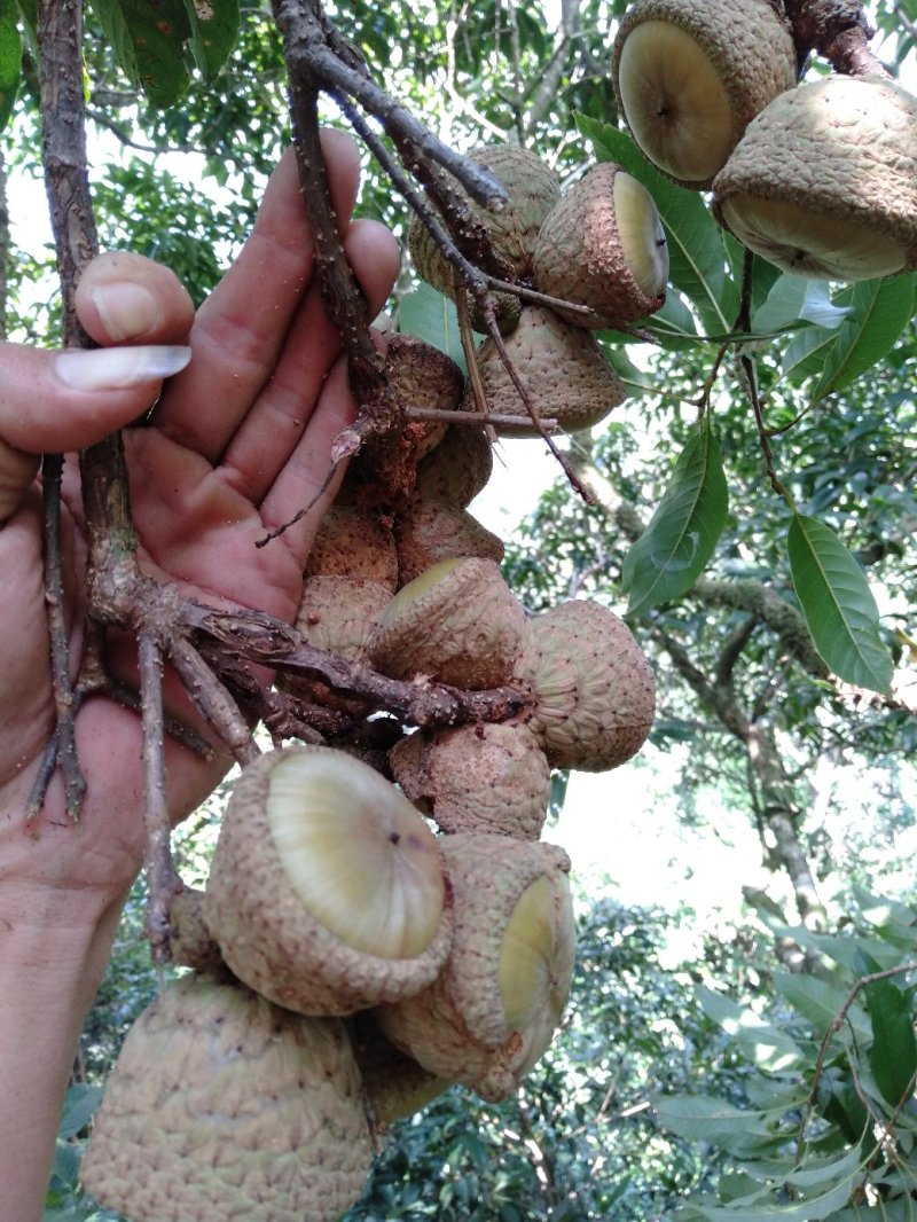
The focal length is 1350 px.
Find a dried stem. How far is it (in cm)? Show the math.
Pixel: (157, 803)
Edges: (149, 634), (162, 962)
Size in pixels = √((162 - 149)² + (962 - 634)²) = 328 px
Real size ≈ 6.6 cm
Distance = focal length × real size / size in pixels = 1350 × 6.6 / 328 = 27.2 cm
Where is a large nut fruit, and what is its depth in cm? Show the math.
Pixel: (327, 884)
Edges: (271, 754), (376, 1001)
Size in pixels = √((376 - 271)² + (1001 - 754)²) = 268 px
Real size ≈ 5.1 cm
Distance = focal length × real size / size in pixels = 1350 × 5.1 / 268 = 25.7 cm
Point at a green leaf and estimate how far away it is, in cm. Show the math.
Pixel: (679, 229)
Edges: (581, 115), (733, 320)
Size in pixels = √((733 - 581)² + (320 - 115)²) = 255 px
Real size ≈ 7.8 cm
Distance = focal length × real size / size in pixels = 1350 × 7.8 / 255 = 41.3 cm
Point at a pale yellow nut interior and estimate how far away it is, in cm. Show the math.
Pixel: (355, 854)
Edges: (290, 757), (424, 949)
Size in pixels = √((424 - 290)² + (949 - 757)²) = 234 px
Real size ≈ 4.5 cm
Distance = focal length × real size / size in pixels = 1350 × 4.5 / 234 = 26.0 cm
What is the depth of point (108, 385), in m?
0.320
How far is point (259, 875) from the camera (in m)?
0.250
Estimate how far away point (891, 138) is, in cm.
30.2
